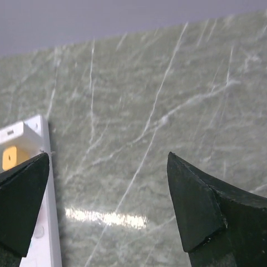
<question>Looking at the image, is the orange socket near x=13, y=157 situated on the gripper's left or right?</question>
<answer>left</answer>
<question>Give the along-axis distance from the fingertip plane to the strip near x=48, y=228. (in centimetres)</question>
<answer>1.8 cm</answer>
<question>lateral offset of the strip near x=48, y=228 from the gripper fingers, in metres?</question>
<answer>left 0.095 m</answer>
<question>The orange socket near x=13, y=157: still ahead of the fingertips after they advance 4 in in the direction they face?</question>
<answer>yes</answer>
